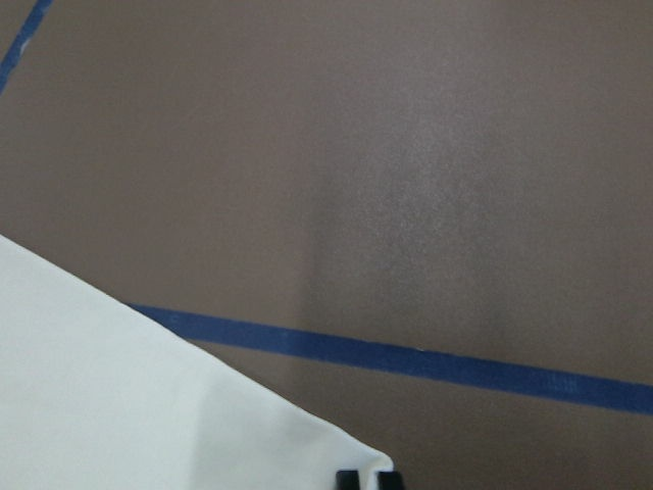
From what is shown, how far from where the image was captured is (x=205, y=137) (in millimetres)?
222

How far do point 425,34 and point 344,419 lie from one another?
0.184 meters

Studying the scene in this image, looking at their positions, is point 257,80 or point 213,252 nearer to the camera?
point 213,252

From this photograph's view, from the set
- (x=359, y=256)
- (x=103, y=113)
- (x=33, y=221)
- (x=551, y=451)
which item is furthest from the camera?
(x=103, y=113)

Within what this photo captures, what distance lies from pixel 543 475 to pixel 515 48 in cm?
18.5

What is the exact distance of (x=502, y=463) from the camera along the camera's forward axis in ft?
0.520

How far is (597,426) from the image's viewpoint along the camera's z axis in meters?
0.160

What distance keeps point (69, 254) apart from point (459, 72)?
19.5cm

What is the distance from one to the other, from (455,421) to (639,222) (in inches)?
4.26

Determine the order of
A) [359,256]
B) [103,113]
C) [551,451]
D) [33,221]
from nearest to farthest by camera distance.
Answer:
[551,451] < [359,256] < [33,221] < [103,113]

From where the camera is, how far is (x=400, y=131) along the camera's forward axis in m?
0.213

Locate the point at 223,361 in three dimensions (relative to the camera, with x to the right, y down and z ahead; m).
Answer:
(-0.040, 0.045, 0.180)

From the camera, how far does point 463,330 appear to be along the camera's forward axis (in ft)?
0.579

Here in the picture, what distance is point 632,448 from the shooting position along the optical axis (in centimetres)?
15.7

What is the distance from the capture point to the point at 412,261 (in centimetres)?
18.9

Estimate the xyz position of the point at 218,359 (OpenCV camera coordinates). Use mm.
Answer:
(-42, 44, 180)

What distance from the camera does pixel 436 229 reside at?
0.193 m

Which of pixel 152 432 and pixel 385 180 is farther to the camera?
pixel 385 180

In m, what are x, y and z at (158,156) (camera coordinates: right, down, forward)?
(-0.079, -0.040, 0.220)

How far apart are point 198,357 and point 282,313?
3.6 centimetres

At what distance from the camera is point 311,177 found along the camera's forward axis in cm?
20.8

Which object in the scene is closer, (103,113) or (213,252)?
(213,252)

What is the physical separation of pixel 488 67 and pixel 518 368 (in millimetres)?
138
